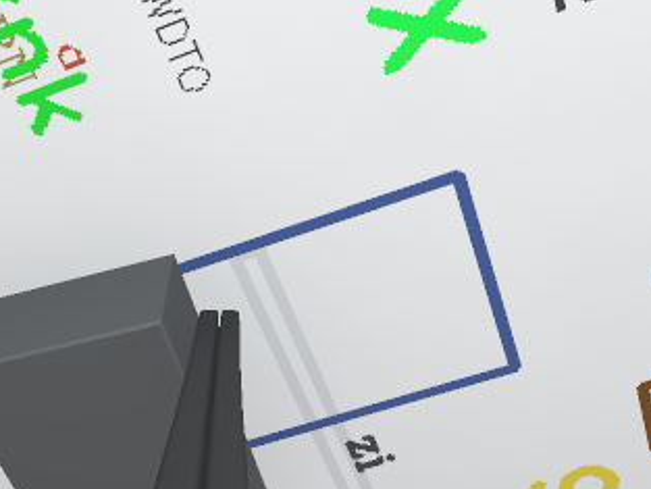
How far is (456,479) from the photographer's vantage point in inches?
7.83

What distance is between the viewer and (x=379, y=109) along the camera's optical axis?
14.2 cm

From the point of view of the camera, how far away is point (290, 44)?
0.438ft

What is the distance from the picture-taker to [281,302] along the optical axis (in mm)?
165

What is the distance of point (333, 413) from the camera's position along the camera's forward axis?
0.602ft

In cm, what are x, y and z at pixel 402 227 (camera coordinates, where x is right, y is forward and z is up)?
(1.7, 15.7, 0.4)

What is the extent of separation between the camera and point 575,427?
0.192 meters

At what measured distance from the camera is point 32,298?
0.153 metres

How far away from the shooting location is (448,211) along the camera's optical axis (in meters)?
0.156
